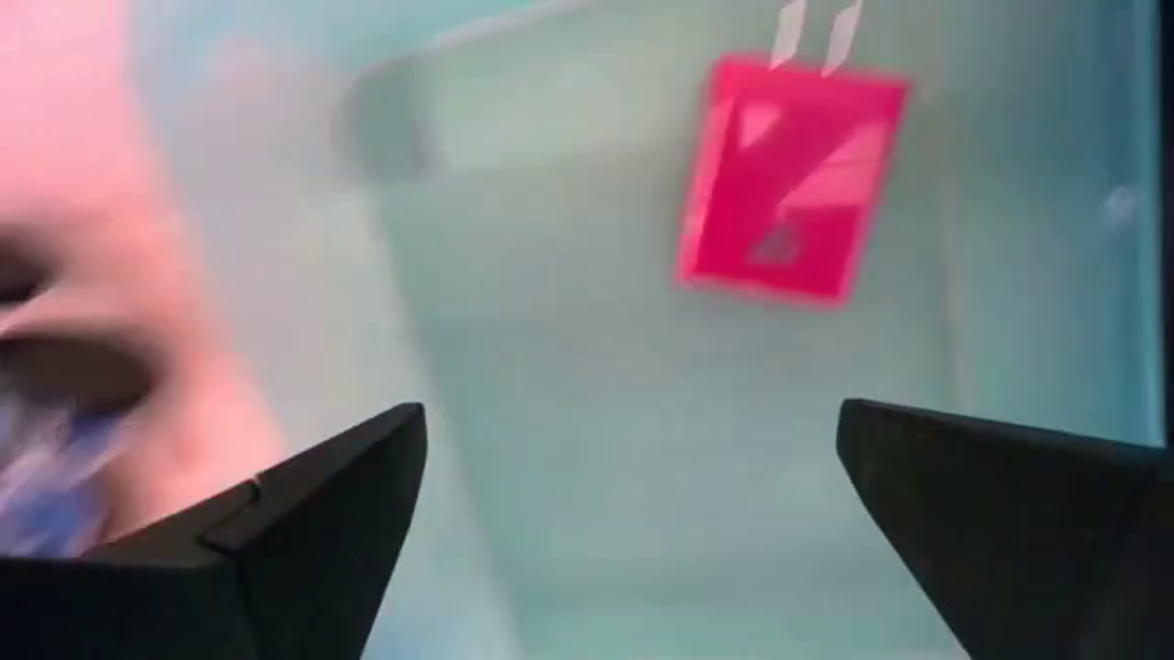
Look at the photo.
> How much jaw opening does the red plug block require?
0.043 metres
